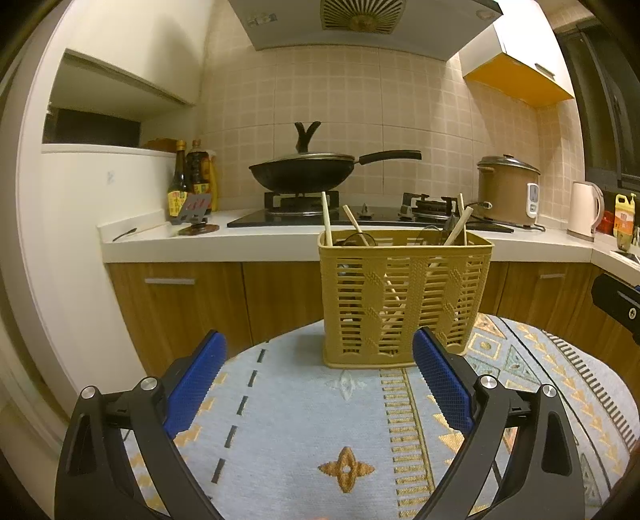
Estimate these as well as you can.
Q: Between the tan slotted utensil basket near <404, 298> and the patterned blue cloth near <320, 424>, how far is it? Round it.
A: About 14 cm
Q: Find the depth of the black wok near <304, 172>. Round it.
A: About 59 cm
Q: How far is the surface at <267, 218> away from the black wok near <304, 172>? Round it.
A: About 15 cm
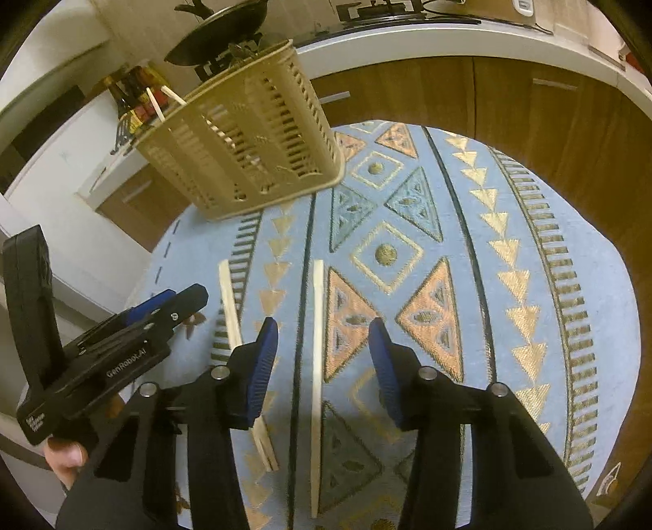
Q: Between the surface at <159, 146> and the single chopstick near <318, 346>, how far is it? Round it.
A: About 23 cm
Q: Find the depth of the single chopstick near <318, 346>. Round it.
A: About 17 cm
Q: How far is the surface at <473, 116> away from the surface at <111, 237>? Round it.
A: About 98 cm
